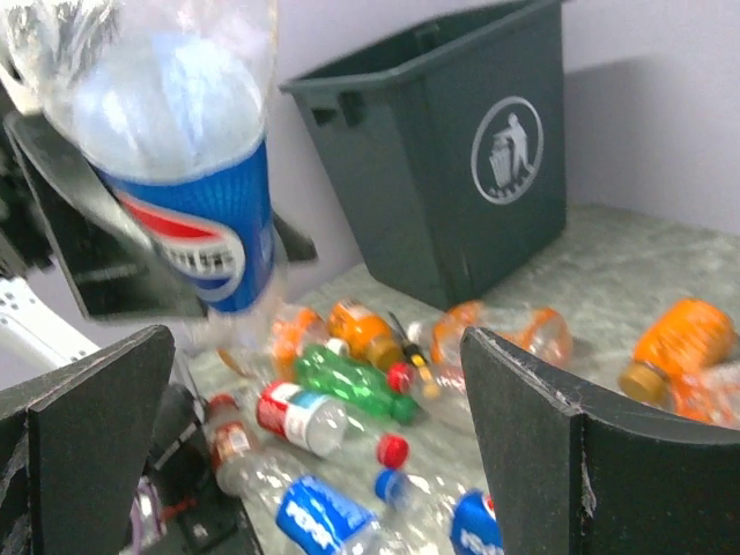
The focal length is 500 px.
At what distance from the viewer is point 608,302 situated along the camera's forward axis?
2.130 ft

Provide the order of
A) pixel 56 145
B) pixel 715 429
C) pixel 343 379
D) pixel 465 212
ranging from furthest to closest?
pixel 465 212 → pixel 343 379 → pixel 56 145 → pixel 715 429

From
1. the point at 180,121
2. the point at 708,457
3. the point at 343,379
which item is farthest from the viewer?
the point at 343,379

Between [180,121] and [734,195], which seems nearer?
[180,121]

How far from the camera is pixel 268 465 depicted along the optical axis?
52.9 cm

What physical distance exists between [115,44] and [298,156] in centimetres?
71.4

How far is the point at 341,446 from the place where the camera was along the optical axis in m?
0.571

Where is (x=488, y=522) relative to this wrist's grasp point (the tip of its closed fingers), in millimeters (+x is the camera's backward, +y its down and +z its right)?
(-242, 169, 106)

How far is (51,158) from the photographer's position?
20.4 centimetres

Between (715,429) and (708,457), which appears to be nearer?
(708,457)

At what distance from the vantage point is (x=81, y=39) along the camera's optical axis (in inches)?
4.52

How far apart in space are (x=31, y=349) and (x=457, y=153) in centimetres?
51.2

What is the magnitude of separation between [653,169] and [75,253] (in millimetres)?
778

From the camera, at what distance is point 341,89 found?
0.571m

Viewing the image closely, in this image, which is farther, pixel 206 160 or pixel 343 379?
pixel 343 379

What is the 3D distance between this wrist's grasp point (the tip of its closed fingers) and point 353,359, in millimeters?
478

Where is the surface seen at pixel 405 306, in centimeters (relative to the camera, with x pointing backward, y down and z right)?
(-76.8, 4.5, 5.2)

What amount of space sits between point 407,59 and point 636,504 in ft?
2.750

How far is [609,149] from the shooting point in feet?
2.628

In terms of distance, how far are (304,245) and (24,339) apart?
419mm

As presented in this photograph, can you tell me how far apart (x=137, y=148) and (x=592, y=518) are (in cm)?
12.7

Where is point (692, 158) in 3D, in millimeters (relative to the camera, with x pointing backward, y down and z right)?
(-702, -160, 433)

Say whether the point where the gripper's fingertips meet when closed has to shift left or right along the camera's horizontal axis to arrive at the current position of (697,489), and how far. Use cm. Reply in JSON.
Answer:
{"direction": "right", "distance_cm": 5.1}

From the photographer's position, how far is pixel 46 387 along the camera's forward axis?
0.091 meters

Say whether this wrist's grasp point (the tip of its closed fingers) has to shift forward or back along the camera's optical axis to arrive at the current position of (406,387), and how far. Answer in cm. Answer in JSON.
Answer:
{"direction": "forward", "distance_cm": 41.0}

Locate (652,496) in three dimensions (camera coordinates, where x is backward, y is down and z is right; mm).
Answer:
(-64, 27, 35)

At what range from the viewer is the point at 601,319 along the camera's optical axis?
62.9 centimetres
